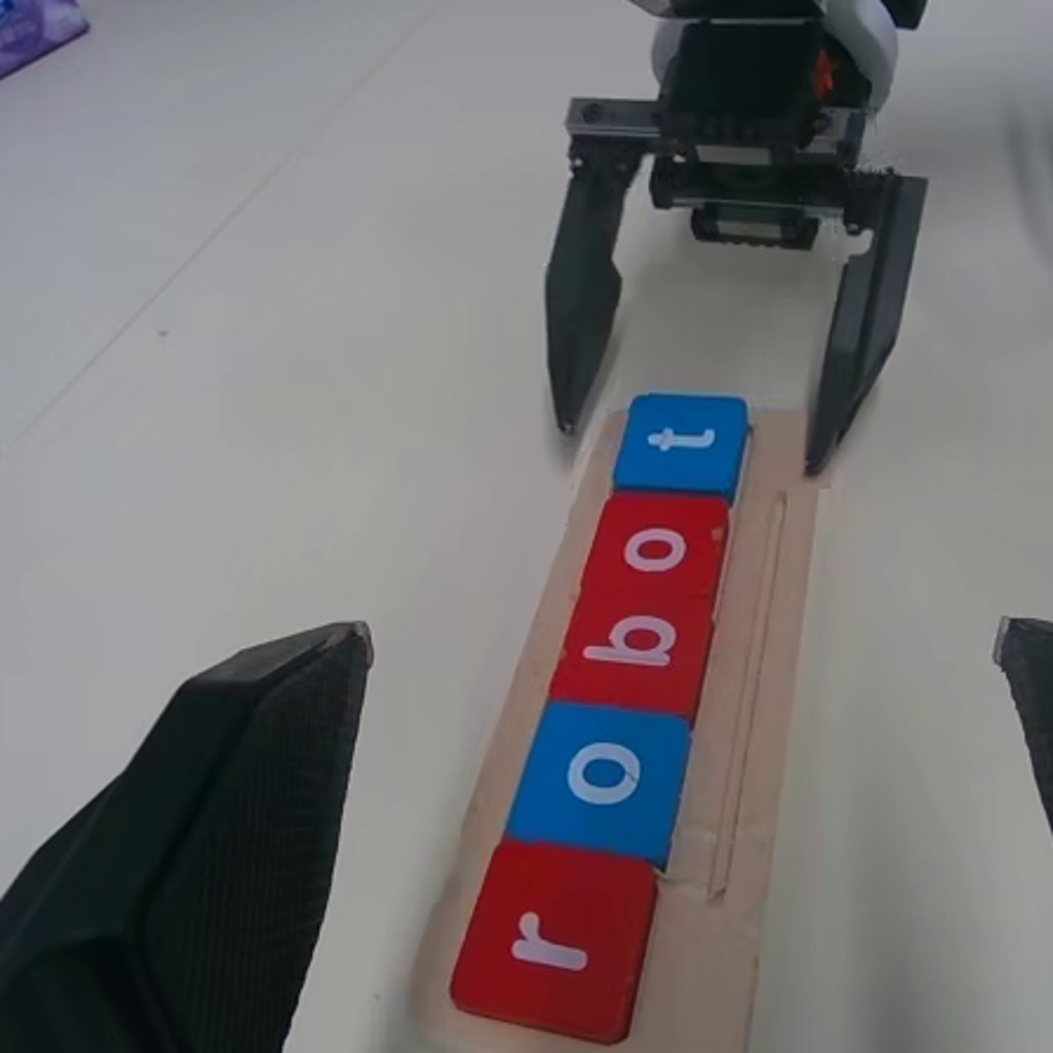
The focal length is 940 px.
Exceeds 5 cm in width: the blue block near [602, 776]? no
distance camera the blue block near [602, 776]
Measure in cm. 18.0
